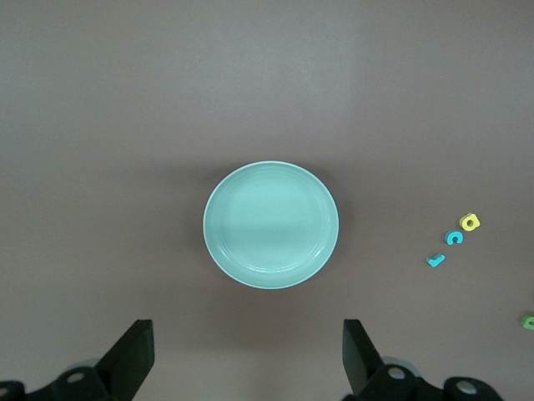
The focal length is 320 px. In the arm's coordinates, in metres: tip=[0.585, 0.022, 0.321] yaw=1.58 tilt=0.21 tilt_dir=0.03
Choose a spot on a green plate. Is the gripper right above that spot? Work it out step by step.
Green plate: at (271, 220)
Spot straight below the gripper: (261, 180)
Gap right in the image ≈ 0.014 m
Gap up in the image ≈ -0.063 m
Image right, in the arm's axes = (cos(yaw), sin(yaw)) = (cos(1.58), sin(1.58)) = (-0.009, 1.000)
Image up, in the arm's axes = (-sin(yaw), cos(yaw)) = (-1.000, -0.009)
Move = gap right · image right + gap up · image up = 0.014 · (-0.009, 1.000) + (-0.063) · (-1.000, -0.009) = (0.063, 0.015) m
Target = tip + move = (0.585, 0.022) + (0.063, 0.015) = (0.648, 0.037) m
Distance to move = √(0.063² + 0.015²) = 0.065 m
Lined up (within 0.02 m)? 0.065 ≥ 0.02, so no
